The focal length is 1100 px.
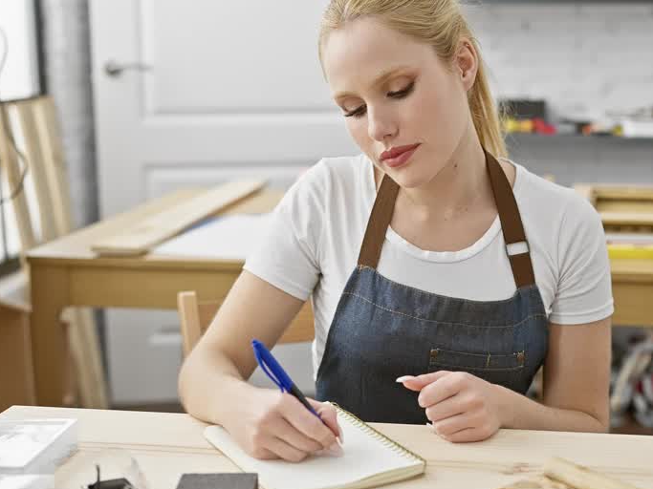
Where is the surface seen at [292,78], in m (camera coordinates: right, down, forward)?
(-0.13, -0.62, 4.17)

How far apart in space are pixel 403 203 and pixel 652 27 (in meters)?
3.17

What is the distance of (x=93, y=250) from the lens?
8.57 feet

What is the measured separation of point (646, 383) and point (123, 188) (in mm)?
2091

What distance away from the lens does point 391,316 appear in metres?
1.62

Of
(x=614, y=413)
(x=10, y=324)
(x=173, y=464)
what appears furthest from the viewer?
(x=614, y=413)

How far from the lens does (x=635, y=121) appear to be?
4.22 metres

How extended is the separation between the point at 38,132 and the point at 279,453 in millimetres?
2778

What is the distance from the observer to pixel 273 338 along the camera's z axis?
1.70 metres

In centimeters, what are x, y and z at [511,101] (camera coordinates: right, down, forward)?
(76, -59, 447)

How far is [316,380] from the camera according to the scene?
68.9 inches

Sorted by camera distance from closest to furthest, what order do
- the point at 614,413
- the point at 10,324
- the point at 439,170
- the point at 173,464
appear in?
1. the point at 173,464
2. the point at 439,170
3. the point at 10,324
4. the point at 614,413

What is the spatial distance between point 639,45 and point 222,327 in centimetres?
336

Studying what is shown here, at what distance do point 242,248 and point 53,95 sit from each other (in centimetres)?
177

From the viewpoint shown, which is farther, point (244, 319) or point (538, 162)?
point (538, 162)

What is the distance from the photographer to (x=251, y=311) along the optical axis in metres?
1.65

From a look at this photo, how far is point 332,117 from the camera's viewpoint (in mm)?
4200

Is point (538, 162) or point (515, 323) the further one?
point (538, 162)

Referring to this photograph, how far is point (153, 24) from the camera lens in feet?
13.5

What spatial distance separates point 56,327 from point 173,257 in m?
0.32

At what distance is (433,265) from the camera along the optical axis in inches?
63.7

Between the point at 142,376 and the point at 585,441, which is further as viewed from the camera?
the point at 142,376

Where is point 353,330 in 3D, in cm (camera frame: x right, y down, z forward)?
(4, 13, 164)
